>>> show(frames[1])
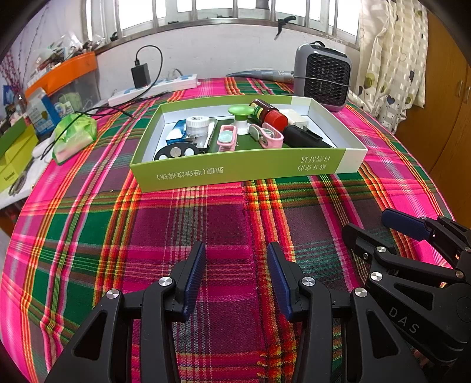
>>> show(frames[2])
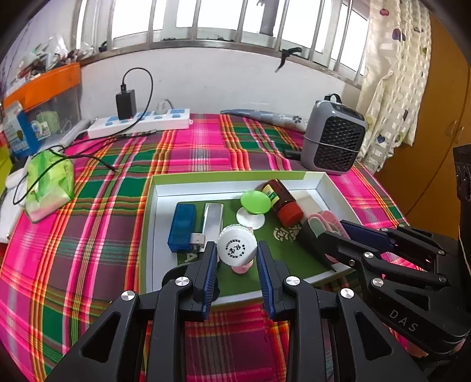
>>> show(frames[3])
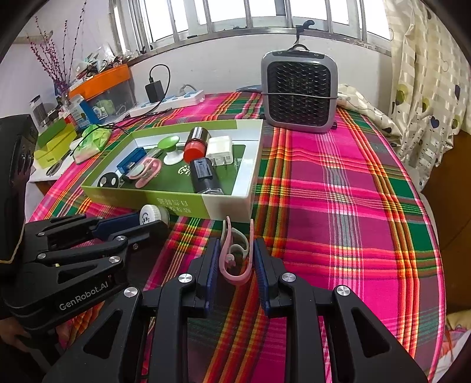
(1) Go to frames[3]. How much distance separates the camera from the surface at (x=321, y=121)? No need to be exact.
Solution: 9 inches
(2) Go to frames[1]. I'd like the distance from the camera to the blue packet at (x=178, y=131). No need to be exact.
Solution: 8 inches
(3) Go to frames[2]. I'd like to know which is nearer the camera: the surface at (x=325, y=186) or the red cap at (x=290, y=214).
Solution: The red cap at (x=290, y=214)
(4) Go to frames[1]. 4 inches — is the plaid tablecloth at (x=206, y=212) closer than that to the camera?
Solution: No
